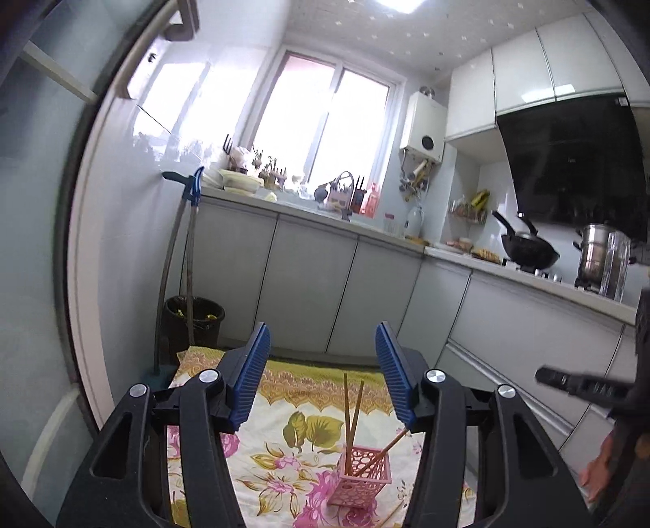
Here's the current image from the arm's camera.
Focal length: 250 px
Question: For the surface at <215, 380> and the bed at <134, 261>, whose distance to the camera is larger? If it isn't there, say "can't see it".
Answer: can't see it

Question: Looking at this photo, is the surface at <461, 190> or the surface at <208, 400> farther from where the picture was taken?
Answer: The surface at <461, 190> is further away.

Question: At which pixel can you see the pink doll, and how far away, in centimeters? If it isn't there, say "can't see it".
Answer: can't see it

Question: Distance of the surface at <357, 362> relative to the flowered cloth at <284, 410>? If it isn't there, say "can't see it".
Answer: 94.9 cm

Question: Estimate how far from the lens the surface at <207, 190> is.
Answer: Maybe 99.0 cm.

